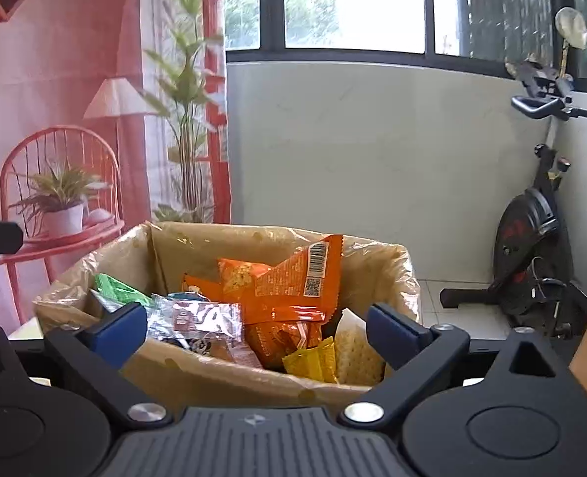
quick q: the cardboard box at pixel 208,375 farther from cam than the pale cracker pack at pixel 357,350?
no
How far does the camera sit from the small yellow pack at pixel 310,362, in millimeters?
It's 281 mm away.
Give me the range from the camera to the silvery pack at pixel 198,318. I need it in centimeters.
Looks like 29.2 cm.
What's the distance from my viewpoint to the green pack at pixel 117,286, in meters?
0.333 m, roughly.
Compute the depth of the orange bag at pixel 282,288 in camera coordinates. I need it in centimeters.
Depth: 31.9 cm.
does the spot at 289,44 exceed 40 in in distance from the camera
yes
